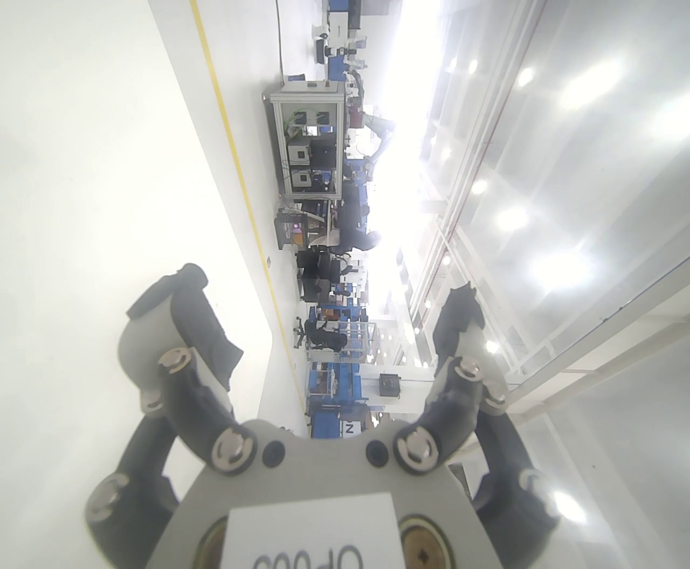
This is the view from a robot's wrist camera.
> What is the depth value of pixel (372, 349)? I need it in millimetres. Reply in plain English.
Relative to the camera, pixel (372, 349) sits at a depth of 7577 mm.
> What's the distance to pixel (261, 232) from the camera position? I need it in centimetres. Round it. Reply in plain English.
The range from the camera to pixel (261, 232) is 265 cm.
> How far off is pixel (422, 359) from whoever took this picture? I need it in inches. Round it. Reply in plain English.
The range from the camera to pixel (422, 359) is 294 in.
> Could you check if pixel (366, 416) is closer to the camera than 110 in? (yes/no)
No
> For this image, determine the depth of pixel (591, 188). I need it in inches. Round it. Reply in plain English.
Pixel (591, 188) appears at a camera distance of 141 in.
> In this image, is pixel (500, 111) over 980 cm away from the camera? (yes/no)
No
